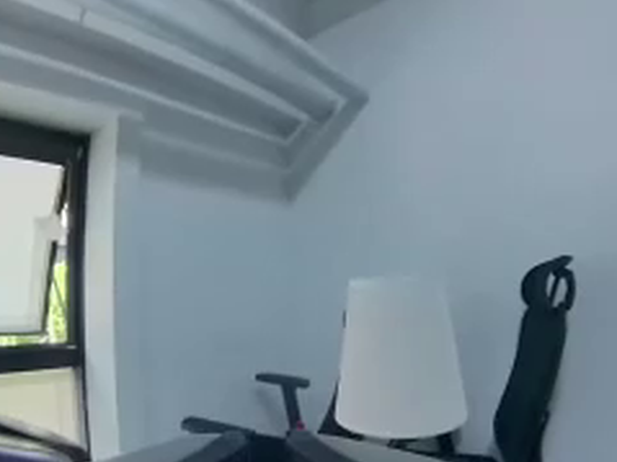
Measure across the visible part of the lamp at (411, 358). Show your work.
Actual span ~ 13.0 cm
Endpoints: (342, 358), (458, 358)
Span in the image = 458 - 342 = 116 px
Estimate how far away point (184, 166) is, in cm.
161.5
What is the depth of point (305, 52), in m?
1.411
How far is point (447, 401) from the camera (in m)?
0.381
